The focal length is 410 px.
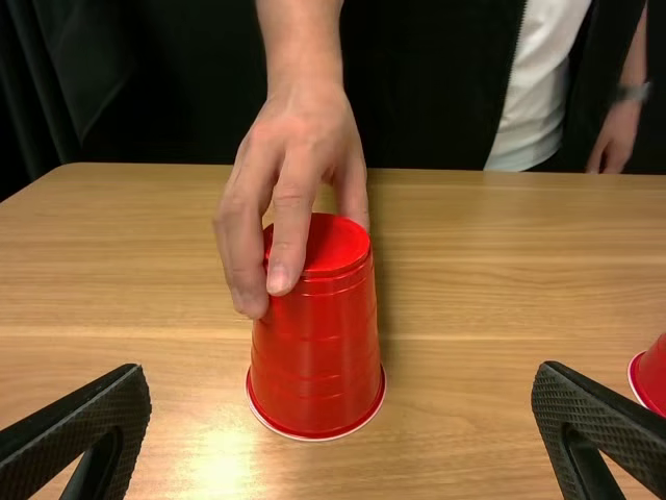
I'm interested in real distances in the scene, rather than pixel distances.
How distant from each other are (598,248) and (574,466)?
44.3cm

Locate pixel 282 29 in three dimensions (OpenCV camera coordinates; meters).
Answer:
(-0.035, -0.143, 0.264)

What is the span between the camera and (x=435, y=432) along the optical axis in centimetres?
25.0

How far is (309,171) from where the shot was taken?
0.209 m

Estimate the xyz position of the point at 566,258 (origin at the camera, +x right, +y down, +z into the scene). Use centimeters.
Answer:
(23.8, 1.1, 41.9)

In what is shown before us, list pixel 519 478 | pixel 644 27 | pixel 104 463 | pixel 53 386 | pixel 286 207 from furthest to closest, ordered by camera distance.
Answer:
pixel 644 27 > pixel 53 386 > pixel 519 478 > pixel 286 207 > pixel 104 463

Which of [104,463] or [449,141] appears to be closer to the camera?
[104,463]

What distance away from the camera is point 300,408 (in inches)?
9.13

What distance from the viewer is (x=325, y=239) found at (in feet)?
0.734

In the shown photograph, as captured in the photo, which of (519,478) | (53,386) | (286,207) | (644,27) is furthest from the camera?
(644,27)

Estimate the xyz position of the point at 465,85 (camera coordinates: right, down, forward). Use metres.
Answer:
(0.185, -0.233, 0.581)

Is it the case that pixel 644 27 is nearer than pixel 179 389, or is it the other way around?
pixel 179 389

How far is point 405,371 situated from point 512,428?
0.250 ft

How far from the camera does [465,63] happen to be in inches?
22.29

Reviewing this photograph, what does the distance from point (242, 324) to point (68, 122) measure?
0.546 metres

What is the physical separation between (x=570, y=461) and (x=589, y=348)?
0.292 meters

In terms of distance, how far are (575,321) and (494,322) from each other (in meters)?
0.070

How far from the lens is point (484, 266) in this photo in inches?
15.94

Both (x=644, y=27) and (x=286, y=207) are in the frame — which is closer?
(x=286, y=207)

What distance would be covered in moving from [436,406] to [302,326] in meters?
0.120

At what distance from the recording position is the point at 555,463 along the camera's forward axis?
0.072 meters

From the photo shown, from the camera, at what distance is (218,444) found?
241 mm

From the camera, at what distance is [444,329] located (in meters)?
0.327
